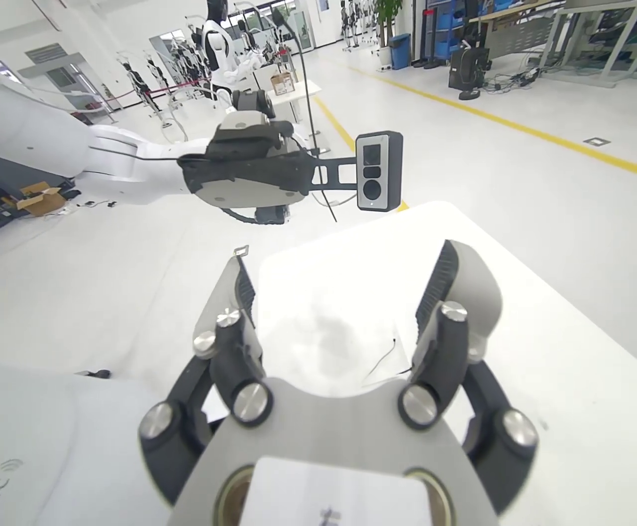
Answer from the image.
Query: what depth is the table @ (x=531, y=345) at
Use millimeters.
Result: Its depth is about 383 millimeters.
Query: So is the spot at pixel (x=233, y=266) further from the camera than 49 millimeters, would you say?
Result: Yes
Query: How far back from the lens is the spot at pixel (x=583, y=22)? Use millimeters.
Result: Around 2546 millimeters.
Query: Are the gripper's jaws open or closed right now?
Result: The gripper's jaws are open.
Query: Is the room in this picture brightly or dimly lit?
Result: Brightly lit
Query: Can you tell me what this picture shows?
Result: A robot gripper is held over a white table, with another robotic arm nearby and more robots in the background of a bright, white-floored room.
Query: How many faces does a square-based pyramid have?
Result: Five faces
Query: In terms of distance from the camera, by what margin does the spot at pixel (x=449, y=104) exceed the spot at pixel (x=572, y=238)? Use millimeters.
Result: Close to 1682 millimeters.
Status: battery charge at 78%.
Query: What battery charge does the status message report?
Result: The battery charge is reported as 78%.
